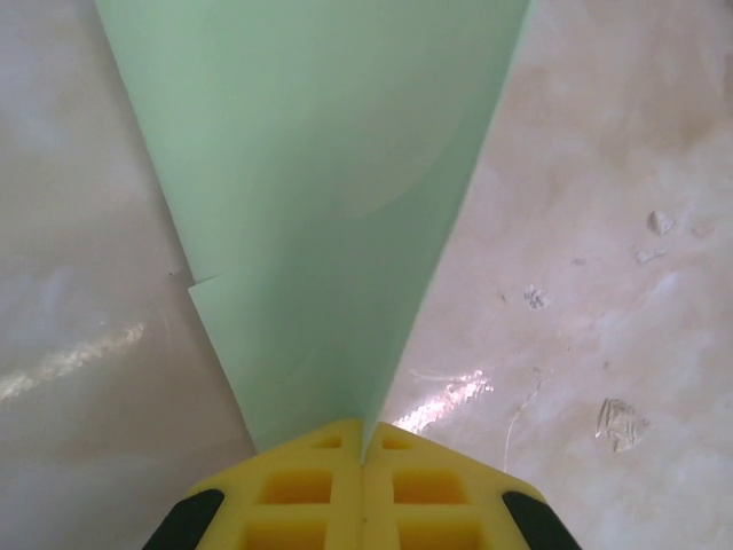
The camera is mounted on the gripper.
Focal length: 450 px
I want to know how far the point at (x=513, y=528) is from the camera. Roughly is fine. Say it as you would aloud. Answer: Five centimetres
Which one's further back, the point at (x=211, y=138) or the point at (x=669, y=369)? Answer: The point at (x=669, y=369)
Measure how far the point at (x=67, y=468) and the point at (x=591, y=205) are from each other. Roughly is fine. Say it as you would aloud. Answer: Thirteen centimetres
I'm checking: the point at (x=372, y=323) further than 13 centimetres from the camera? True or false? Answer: False
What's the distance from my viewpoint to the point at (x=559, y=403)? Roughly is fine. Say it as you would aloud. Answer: Eleven centimetres
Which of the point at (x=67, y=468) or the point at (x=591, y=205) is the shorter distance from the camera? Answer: The point at (x=67, y=468)
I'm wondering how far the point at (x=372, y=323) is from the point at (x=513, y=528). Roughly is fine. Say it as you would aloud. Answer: Five centimetres
